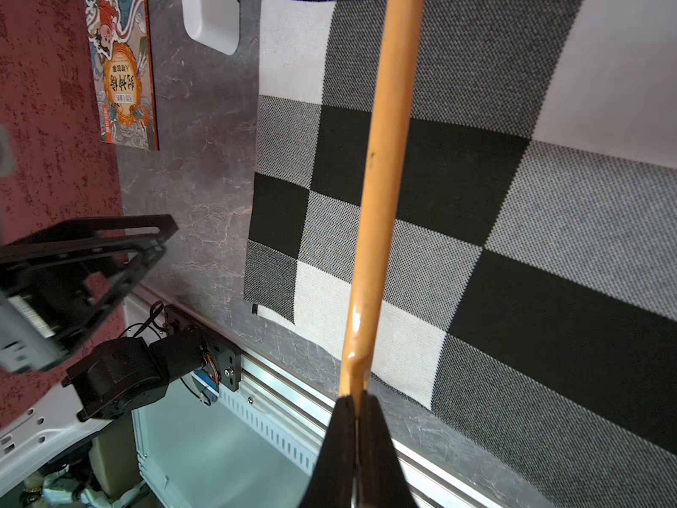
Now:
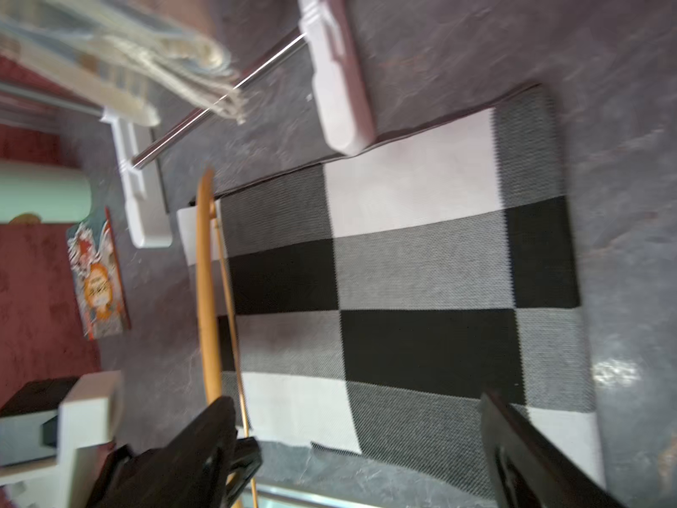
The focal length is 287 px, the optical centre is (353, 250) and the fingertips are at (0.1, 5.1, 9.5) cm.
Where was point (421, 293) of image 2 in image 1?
[655, 284]
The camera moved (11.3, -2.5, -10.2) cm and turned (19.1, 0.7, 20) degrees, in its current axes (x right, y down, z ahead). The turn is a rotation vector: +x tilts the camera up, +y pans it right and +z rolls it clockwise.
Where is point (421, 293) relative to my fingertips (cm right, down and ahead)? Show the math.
In image 1: (655, 284)
Lens distortion: small
Without the rotation = (655, 284) rotated by (-19.1, -0.7, -20) degrees = (668, 272)
Parallax in x = 668 − 421 = 247 px
Pixels from centre = 668 − 353 = 315 px
Depth = (focal length × move right − pixels from centre × move ahead) / parallax = (287 × 11.3 − 315 × (-10.2)) / 247 = (3243.1 − (-3213)) / 247 = 6456.1 / 247 = 26.1 cm
Right of the camera ≈ 6.2 cm
Down from the camera ≈ 3.7 cm
Offset = (right, down, depth) − fingertips = (6.2, 3.7, 26.1) − (0.1, 5.1, 9.5) = (6.1, -1.4, 16.6) cm
If I closed now, would that point be between the fingertips? no
